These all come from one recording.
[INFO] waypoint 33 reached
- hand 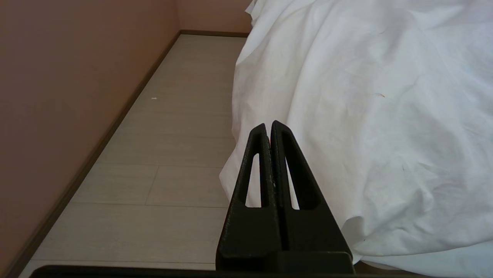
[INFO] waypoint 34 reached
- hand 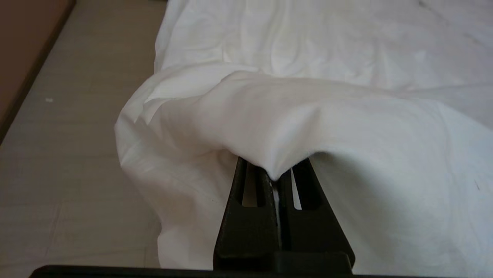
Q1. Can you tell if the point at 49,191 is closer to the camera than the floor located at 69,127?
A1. yes

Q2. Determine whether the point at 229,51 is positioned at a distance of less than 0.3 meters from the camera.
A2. no

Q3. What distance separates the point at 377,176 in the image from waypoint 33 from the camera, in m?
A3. 0.229

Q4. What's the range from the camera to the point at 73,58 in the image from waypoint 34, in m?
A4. 1.494

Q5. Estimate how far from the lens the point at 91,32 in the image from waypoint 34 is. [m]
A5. 1.693

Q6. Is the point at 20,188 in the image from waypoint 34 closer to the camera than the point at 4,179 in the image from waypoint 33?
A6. no

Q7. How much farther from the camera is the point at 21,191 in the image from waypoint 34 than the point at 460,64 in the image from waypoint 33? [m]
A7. 0.660

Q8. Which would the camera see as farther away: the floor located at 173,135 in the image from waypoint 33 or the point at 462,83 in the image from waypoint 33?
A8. floor located at 173,135 in the image from waypoint 33

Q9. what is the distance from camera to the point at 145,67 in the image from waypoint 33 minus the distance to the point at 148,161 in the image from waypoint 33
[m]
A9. 0.528

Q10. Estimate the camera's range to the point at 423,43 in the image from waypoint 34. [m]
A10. 0.785

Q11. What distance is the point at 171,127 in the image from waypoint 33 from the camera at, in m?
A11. 1.317

